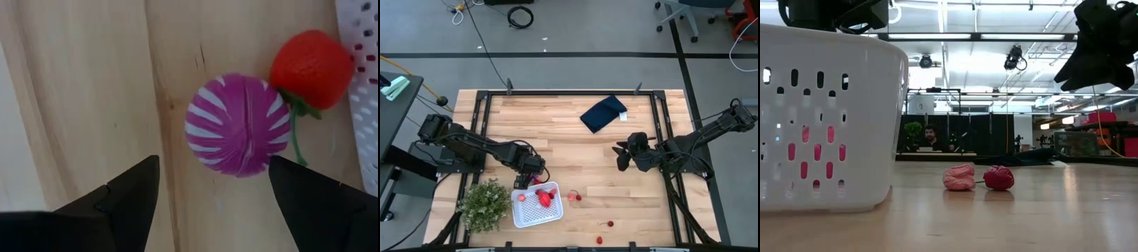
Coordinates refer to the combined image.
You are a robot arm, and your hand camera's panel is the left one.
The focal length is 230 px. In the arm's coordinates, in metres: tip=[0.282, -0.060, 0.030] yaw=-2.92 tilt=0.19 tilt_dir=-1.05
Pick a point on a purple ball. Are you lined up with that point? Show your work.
Purple ball: at (237, 125)
Where the gripper would land: (215, 165)
Error right in the image ≈ 0.011 m
Error up in the image ≈ 0.020 m
Image right, in the arm's axes = (cos(yaw), sin(yaw)) = (cos(-2.92), sin(-2.92)) = (-0.976, -0.220)
Image up, in the arm's axes = (-sin(yaw), cos(yaw)) = (0.220, -0.976)
Move = error right × image right + error up × image up = 0.011 × (-0.976, -0.220) + 0.020 × (0.220, -0.976) = (-0.006, -0.022) m
Goal = tip + move = (0.282, -0.060) + (-0.006, -0.022) = (0.276, -0.082) m
Distance to move = √((-0.006)² + (-0.022)²) = 0.023 m
Lined up (within 0.02 m)? 0.023 ≥ 0.02, so no
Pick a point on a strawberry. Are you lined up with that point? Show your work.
Strawberry: at (312, 68)
Where the gripper would land: (215, 165)
Error right in the image ≈ 0.046 m
Error up in the image ≈ 0.047 m
Image right, in the arm's axes = (cos(yaw), sin(yaw)) = (cos(-2.92), sin(-2.92)) = (-0.976, -0.220)
Image up, in the arm's axes = (-sin(yaw), cos(yaw)) = (0.220, -0.976)
Move = error right × image right + error up × image up = 0.046 × (-0.976, -0.220) + 0.047 × (0.220, -0.976) = (-0.035, -0.056) m
Goal = tip + move = (0.282, -0.060) + (-0.035, -0.056) = (0.247, -0.116) m
Distance to move = √((-0.035)² + (-0.056)²) = 0.066 m
Lined up (within 0.02 m)? 0.066 ≥ 0.02, so no
